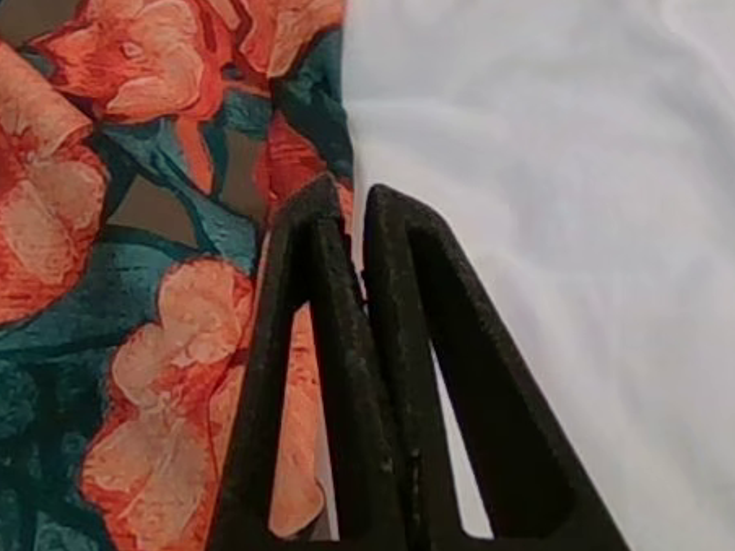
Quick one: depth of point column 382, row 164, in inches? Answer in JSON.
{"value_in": 12}
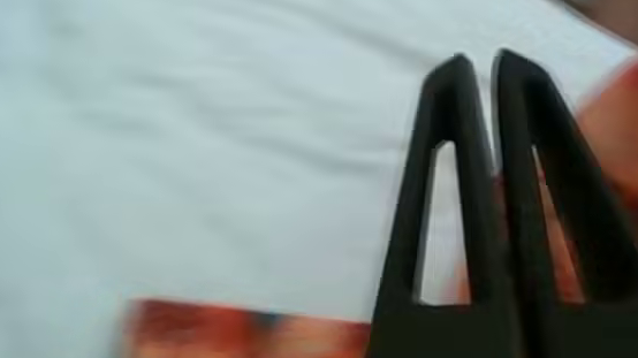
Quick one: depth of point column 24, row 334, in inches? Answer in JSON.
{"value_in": 15}
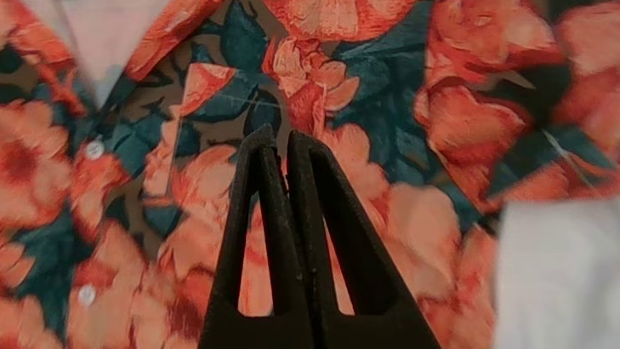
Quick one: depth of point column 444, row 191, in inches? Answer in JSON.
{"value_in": 12}
